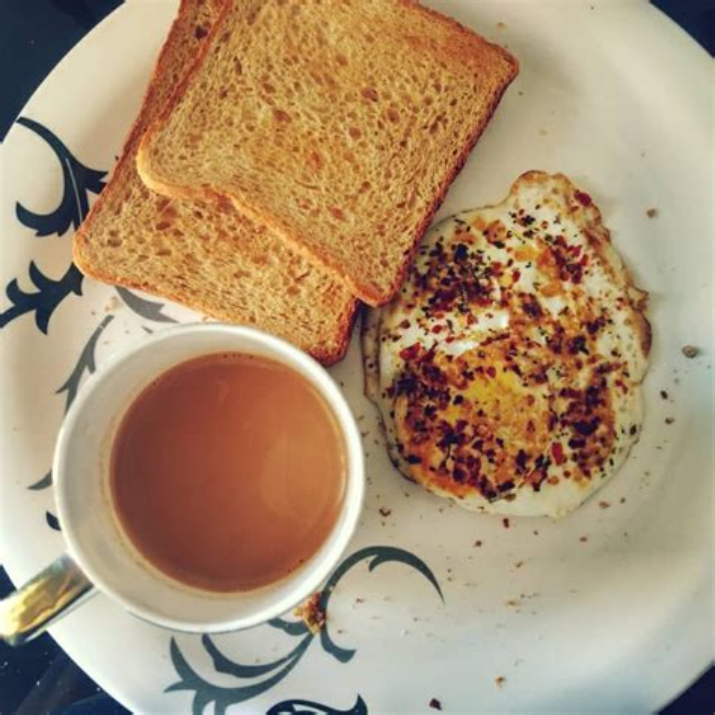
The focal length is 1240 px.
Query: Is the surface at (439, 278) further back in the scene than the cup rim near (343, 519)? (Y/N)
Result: Y
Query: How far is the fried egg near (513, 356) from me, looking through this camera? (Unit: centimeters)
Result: 39.5 cm
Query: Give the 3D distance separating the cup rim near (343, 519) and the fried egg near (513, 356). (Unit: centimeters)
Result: 8.5 cm
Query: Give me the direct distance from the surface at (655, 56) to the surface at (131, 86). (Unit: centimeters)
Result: 16.6 cm
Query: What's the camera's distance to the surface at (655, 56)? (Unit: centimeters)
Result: 39.1 cm
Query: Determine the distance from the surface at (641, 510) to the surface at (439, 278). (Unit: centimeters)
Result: 9.9 cm
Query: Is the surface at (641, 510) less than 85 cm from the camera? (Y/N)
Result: Y
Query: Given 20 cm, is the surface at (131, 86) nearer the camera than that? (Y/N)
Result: N
